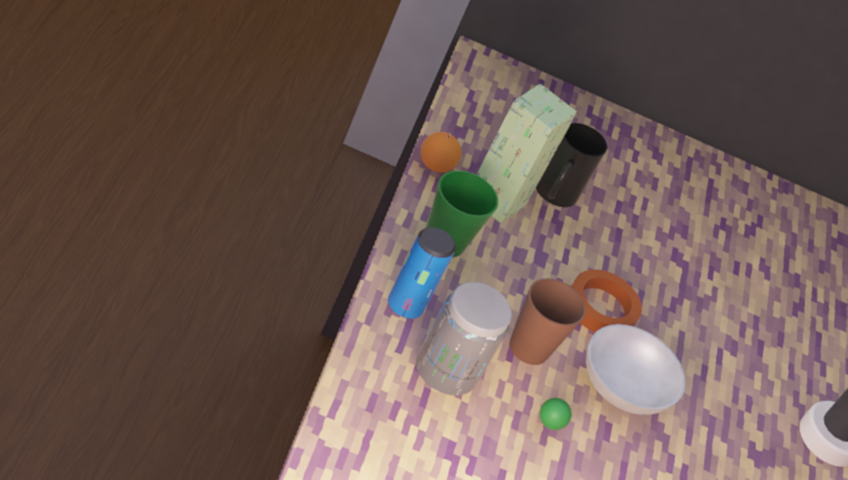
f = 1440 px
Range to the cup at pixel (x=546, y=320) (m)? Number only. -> 1.90
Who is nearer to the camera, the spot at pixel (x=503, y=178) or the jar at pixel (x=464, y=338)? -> jar at pixel (x=464, y=338)
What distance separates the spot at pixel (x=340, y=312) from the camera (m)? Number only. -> 2.95
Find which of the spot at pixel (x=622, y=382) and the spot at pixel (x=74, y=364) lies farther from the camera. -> spot at pixel (x=74, y=364)
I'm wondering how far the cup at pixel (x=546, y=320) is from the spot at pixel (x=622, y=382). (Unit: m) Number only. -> 0.18
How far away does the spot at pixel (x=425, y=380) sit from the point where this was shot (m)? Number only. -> 1.88
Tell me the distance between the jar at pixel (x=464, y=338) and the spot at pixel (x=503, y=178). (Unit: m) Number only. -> 0.38
